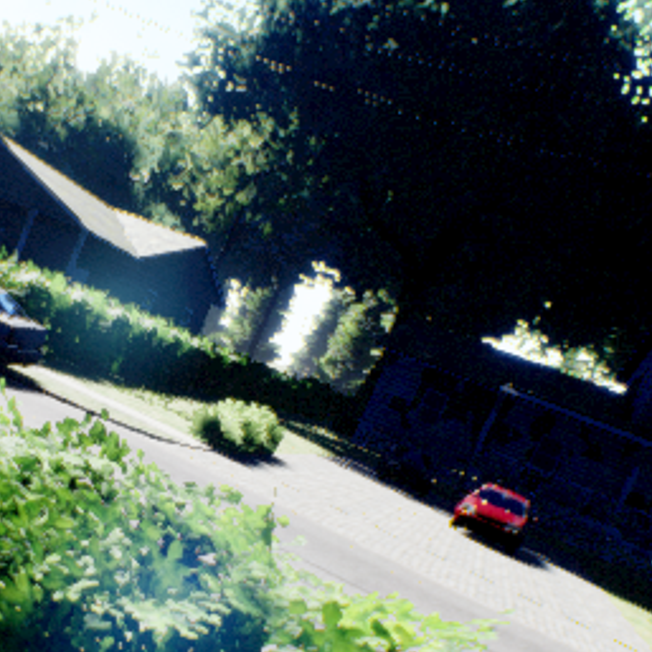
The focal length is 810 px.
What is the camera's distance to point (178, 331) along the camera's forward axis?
1262 inches

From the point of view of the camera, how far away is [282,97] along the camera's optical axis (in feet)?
187

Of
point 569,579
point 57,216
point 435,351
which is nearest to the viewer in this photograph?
point 569,579

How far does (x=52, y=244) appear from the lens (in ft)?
119

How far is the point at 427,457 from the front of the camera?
33.9m

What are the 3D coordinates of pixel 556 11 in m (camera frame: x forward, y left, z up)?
(49.62, -11.47, 16.37)

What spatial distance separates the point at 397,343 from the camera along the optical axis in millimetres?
37892

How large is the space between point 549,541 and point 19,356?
29110 millimetres

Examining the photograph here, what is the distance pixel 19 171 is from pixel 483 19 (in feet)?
88.1

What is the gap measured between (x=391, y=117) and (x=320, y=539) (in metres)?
37.5

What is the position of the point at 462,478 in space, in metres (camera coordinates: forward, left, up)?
(31.96, -4.87, -5.85)

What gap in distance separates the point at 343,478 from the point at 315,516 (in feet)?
35.7

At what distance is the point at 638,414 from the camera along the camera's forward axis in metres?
36.6

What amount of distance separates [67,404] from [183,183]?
66265mm

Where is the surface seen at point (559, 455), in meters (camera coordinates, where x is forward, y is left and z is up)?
(36.34, -9.28, -5.59)

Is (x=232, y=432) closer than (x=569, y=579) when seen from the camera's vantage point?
Yes

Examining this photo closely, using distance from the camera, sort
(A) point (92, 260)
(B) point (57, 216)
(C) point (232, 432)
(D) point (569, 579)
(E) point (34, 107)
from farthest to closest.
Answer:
(E) point (34, 107), (A) point (92, 260), (B) point (57, 216), (D) point (569, 579), (C) point (232, 432)

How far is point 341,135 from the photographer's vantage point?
5967 cm

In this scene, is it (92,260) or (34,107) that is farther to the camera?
(34,107)

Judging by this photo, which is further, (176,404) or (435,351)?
(435,351)

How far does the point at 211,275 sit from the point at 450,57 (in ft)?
58.5

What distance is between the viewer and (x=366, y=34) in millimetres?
53278

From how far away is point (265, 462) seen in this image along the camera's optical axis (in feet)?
70.1
